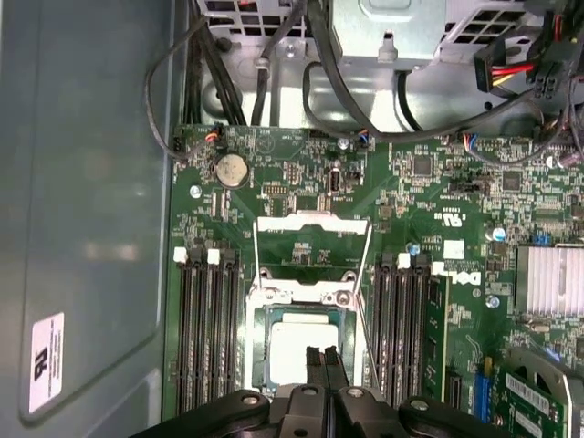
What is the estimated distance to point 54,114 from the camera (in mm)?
125

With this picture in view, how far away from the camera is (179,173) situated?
0.238 metres

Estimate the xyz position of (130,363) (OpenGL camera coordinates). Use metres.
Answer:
(-0.086, -0.074, -0.193)

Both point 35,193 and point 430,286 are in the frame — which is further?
point 430,286

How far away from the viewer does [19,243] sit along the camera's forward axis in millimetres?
111

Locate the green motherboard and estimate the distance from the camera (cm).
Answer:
[301,182], 23.7 cm

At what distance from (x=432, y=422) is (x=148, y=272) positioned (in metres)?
0.170

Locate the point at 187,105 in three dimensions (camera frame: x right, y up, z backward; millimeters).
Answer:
(-72, 84, -251)

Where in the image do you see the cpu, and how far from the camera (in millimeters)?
[294,352], 228 millimeters

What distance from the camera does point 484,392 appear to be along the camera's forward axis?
226 millimetres

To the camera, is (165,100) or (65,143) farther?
(165,100)

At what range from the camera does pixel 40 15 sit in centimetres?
11.8

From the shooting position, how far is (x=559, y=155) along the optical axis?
23.4 cm

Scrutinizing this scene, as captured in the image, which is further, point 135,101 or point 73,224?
point 135,101

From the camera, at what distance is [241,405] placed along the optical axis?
10.1cm

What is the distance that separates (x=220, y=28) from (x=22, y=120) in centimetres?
16.1

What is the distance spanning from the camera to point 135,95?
18.7cm

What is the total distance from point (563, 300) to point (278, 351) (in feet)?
0.596

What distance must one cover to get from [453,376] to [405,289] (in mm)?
63
